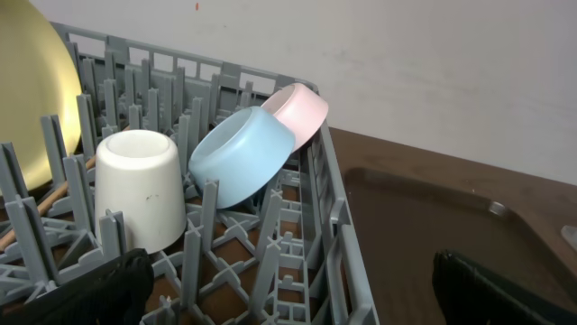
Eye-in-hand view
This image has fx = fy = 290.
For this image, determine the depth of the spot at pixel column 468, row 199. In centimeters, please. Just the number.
48.6

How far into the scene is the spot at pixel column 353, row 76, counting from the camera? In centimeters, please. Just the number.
55.8

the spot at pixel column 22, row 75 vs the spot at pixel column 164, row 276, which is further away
spot at pixel column 22, row 75

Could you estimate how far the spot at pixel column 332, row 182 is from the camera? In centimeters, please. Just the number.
27.2

